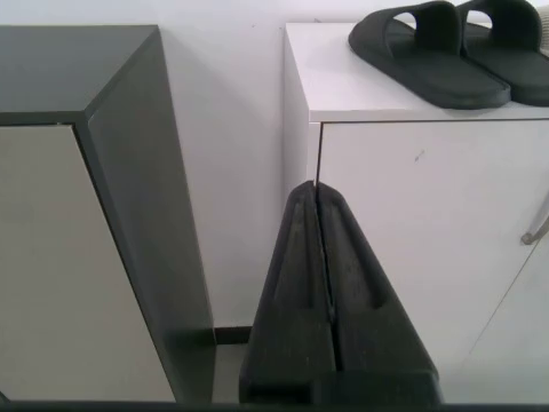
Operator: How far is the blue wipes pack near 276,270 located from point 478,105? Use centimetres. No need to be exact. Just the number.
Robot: can't see any blue wipes pack
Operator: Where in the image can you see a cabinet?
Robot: 436,218
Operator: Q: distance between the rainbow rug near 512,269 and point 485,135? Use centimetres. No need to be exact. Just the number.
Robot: no rainbow rug in this image
